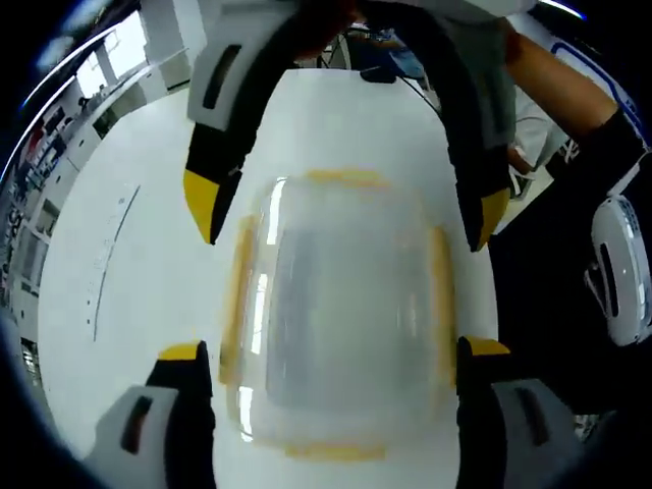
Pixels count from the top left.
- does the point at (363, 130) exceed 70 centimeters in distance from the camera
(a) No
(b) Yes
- a
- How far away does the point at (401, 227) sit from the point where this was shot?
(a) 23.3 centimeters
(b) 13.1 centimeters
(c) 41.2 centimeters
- a
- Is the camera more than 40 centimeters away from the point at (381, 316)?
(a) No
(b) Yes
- a
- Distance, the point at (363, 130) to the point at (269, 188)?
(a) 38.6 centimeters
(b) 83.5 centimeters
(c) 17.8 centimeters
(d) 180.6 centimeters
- c
